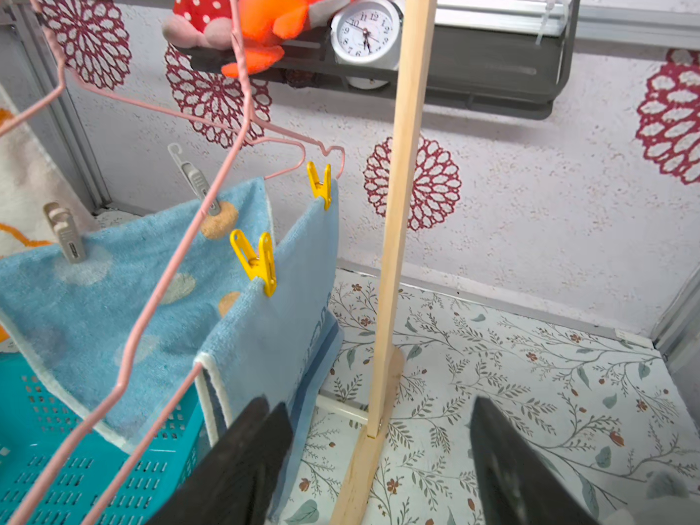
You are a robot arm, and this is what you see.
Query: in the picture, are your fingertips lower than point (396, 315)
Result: yes
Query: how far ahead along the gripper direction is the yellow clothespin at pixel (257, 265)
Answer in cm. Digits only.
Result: 15.5
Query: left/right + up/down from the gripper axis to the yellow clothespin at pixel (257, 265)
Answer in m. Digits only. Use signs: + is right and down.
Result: [-0.089, 0.050]
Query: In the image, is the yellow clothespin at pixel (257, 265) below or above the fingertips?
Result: above
